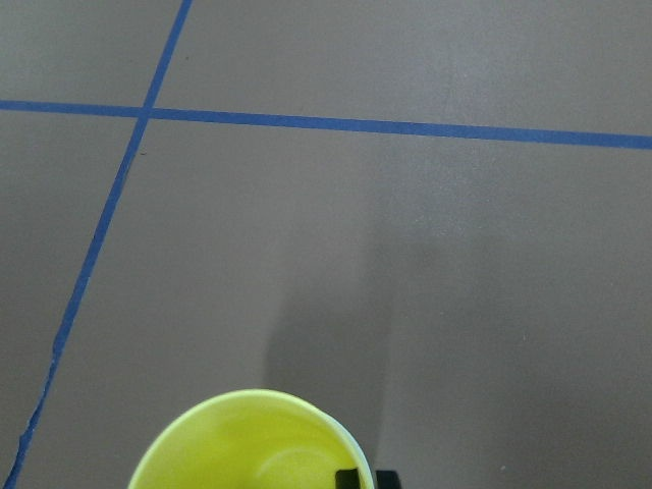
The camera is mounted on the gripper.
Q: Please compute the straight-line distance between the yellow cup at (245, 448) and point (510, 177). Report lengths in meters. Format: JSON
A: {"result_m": 0.238}
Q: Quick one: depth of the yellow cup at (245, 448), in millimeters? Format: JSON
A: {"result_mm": 206}
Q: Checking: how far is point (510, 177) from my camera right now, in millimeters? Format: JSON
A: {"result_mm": 318}
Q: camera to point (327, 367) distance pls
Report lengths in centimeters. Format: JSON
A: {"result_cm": 29.7}
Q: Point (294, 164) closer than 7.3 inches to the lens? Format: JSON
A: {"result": false}
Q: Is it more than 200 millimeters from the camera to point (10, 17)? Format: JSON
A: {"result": true}
